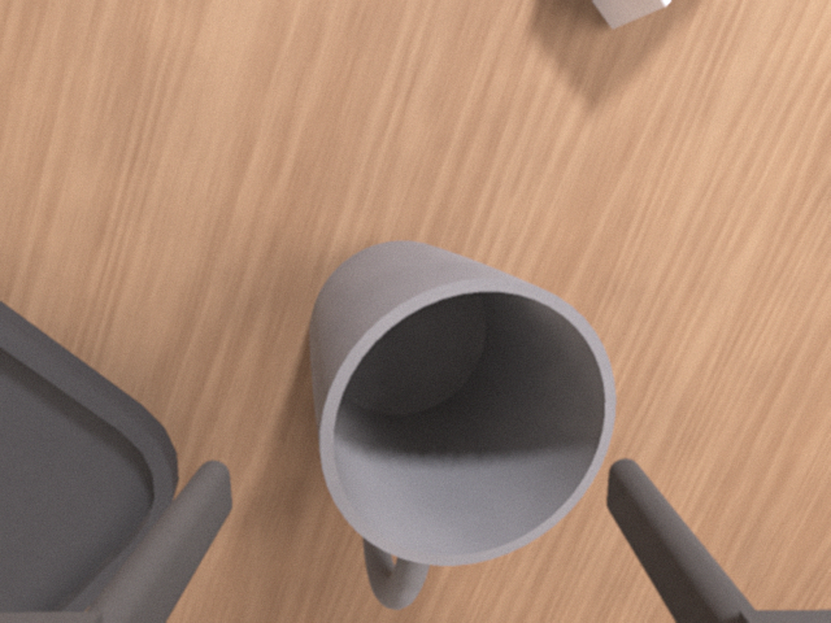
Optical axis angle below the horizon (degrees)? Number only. 70
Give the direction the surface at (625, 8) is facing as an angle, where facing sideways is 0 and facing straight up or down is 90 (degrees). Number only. 0
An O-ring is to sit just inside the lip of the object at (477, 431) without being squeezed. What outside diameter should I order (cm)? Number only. 7.3
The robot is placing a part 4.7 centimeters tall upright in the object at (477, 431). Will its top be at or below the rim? Yes
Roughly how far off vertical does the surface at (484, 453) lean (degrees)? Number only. 1
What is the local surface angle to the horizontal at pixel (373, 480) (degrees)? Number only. 89
